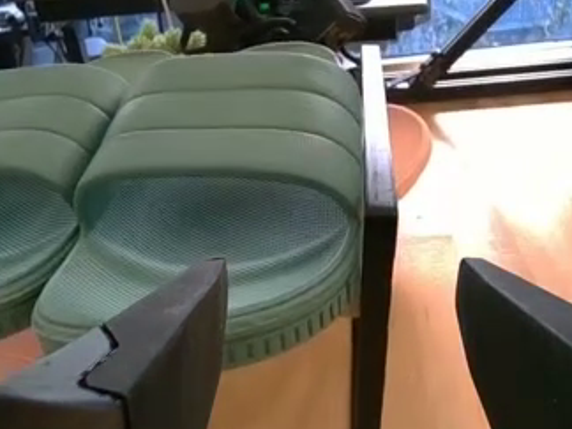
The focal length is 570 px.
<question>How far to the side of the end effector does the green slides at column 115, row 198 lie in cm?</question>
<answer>7.5 centimetres left</answer>
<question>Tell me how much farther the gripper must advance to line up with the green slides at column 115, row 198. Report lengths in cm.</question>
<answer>9.4 centimetres</answer>
